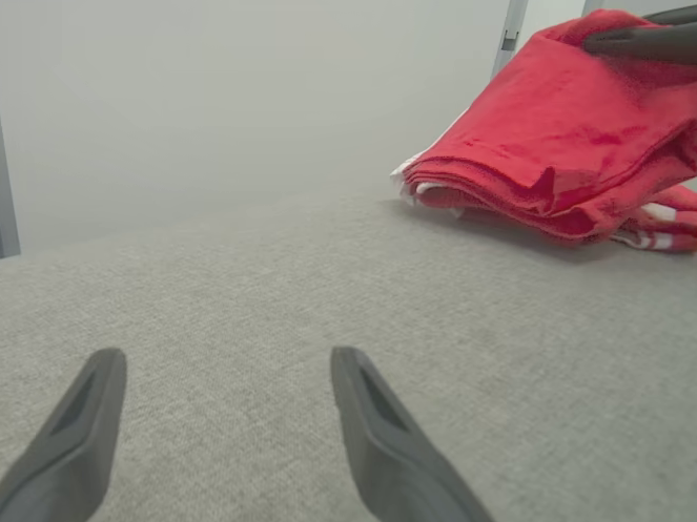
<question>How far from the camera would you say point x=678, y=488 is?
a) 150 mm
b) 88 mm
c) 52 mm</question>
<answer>a) 150 mm</answer>
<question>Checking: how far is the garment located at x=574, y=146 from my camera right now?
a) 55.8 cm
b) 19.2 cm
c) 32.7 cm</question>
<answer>c) 32.7 cm</answer>
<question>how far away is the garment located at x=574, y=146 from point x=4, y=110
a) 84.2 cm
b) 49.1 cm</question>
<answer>b) 49.1 cm</answer>
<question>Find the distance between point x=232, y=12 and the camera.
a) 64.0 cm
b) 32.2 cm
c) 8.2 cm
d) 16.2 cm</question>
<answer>a) 64.0 cm</answer>
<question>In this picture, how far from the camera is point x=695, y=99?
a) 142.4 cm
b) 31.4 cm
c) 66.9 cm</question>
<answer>b) 31.4 cm</answer>
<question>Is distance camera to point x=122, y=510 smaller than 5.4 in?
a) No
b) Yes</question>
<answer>b) Yes</answer>
